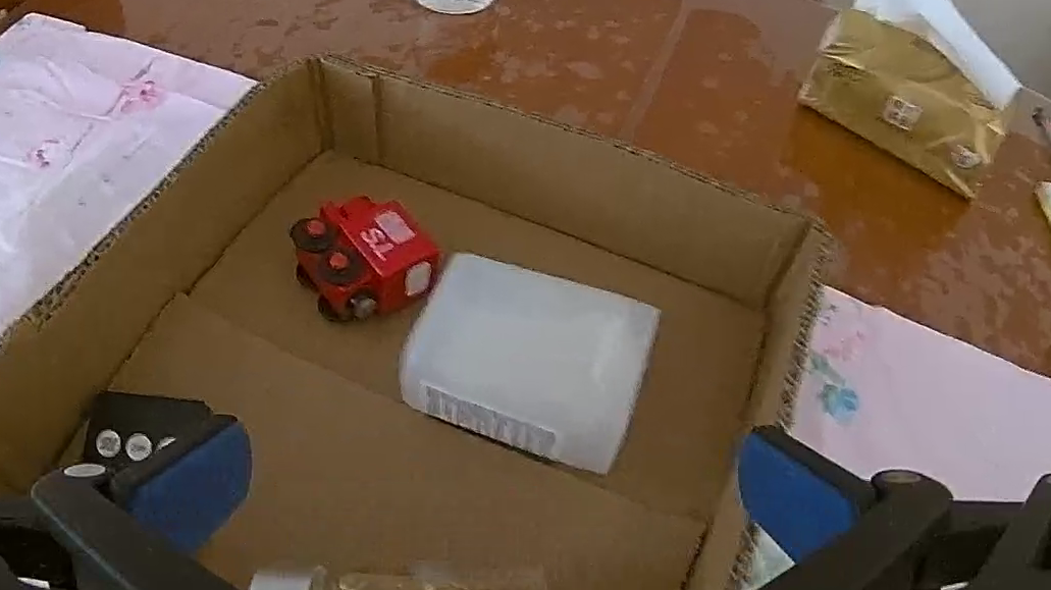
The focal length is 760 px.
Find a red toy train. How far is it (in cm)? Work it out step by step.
Position in the image: (366, 262)
Edge pixels: (295, 272), (432, 241)
Apparent span = √((432 − 295)² + (272 − 241)²) = 140 px
Actual span ≈ 6.1 cm
Depth = focal length × actual span ÷ apparent span = 760 × 6.1 ÷ 140 = 33.1 cm
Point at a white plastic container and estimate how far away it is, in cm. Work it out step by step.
Position in the image: (534, 369)
Edge pixels: (415, 319), (638, 395)
Apparent span = √((638 − 415)² + (395 − 319)²) = 236 px
Actual span ≈ 8.4 cm
Depth = focal length × actual span ÷ apparent span = 760 × 8.4 ÷ 236 = 27.1 cm
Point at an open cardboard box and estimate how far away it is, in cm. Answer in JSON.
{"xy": [575, 185], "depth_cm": 33.6}
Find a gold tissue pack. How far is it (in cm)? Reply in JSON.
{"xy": [911, 104], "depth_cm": 40.4}
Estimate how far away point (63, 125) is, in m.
0.408
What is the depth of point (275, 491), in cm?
26.5
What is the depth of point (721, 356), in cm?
32.2
